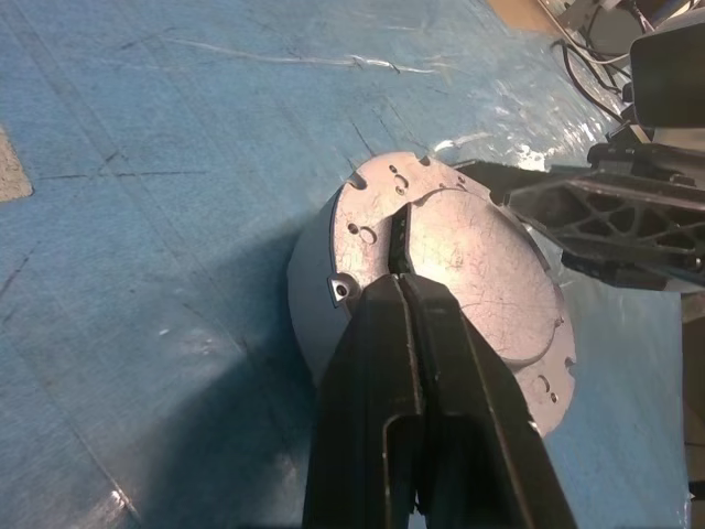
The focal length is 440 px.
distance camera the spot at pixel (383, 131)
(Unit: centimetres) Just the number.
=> 21.7
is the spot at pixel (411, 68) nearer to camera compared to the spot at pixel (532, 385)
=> no
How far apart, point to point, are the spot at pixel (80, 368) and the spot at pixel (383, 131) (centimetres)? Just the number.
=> 17.1
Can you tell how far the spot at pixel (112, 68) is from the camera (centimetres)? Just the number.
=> 13.4
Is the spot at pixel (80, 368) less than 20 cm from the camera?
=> yes
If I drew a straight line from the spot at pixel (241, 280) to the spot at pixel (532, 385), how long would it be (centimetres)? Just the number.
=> 8.8
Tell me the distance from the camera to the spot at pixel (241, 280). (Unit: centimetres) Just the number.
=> 12.5
